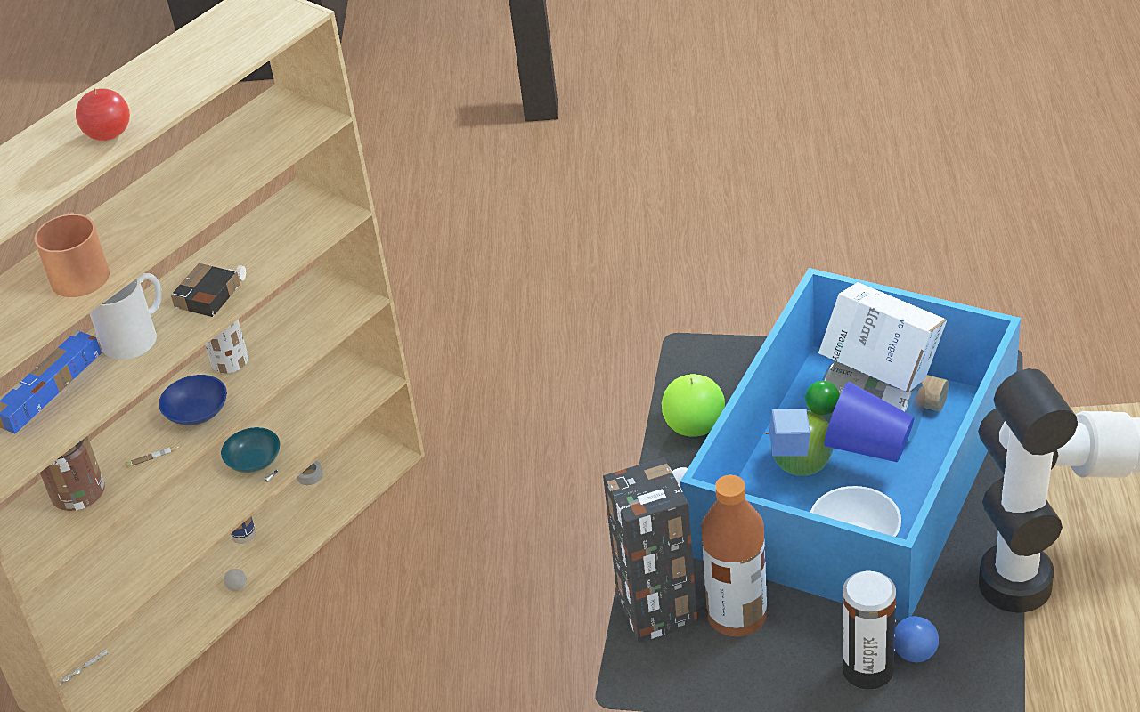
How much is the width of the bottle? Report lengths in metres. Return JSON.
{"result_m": 0.06}
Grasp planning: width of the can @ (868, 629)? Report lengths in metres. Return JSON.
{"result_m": 0.05}
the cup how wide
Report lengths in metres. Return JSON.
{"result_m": 0.09}
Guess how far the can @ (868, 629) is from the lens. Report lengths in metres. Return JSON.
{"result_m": 1.95}
